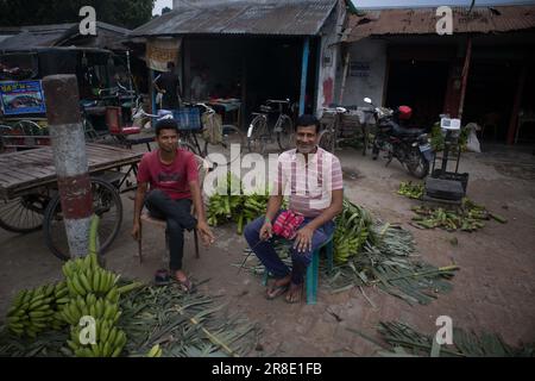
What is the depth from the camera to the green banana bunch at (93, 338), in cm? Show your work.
Opposite edges: (67, 340), (126, 340)
Physical span across the line of sight: about 38.5 cm
Apparent span = 126 - 67 = 59 px
Focal length: about 380 px
Distance from the camera = focal length * physical span / apparent span = 380 * 38.5 / 59 = 248.0 cm
